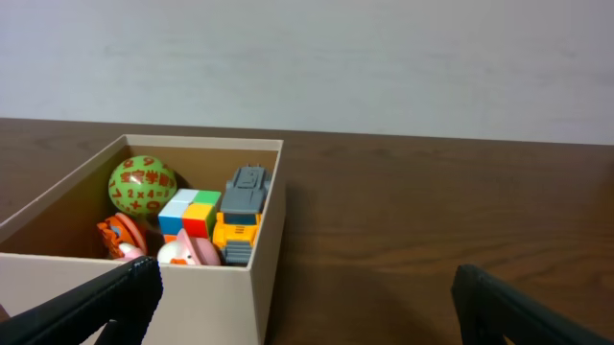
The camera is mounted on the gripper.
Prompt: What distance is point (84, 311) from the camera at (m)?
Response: Its depth is about 0.065 m.

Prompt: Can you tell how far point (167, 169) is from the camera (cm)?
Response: Looks like 32.9 cm.

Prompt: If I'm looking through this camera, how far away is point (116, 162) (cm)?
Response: The depth is 33.1 cm.

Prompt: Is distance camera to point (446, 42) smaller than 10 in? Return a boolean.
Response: false

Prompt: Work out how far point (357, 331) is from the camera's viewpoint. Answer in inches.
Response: I'd say 10.2 in.

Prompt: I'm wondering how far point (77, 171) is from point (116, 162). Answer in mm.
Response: They're about 51 mm apart.

